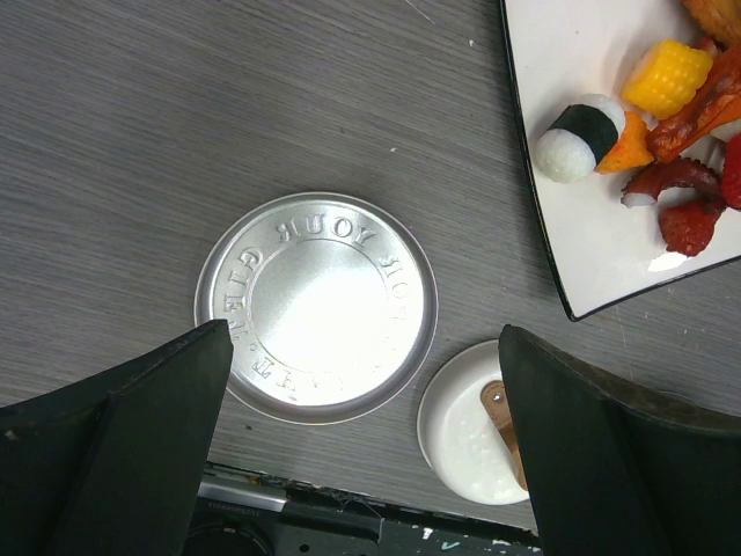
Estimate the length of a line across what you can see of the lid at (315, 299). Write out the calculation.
Physical span ~ 14.0 cm
Opposite edges: (270, 203), (368, 410)
Span in pixels = sqrt((368 - 270)**2 + (410 - 203)**2) = 229 px
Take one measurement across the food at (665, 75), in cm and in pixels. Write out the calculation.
Physical span ~ 3.2 cm
Opposite edges: (639, 61), (695, 92)
Span in pixels = sqrt((695 - 639)**2 + (92 - 61)**2) = 64 px
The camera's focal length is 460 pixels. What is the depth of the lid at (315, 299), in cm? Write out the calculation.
Depth = focal length * physical span / span in pixels = 460 * 14.0 / 229 = 28.1 cm
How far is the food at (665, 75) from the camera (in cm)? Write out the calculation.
Depth = focal length * physical span / span in pixels = 460 * 3.2 / 64 = 23.0 cm
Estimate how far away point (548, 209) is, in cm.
26.0
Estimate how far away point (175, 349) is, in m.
0.11
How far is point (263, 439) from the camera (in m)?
0.28
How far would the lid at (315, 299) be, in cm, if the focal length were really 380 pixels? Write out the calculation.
Depth = focal length * physical span / span in pixels = 380 * 14.0 / 229 = 23.2 cm
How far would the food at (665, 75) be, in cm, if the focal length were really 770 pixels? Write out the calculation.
Depth = focal length * physical span / span in pixels = 770 * 3.2 / 64 = 38.5 cm
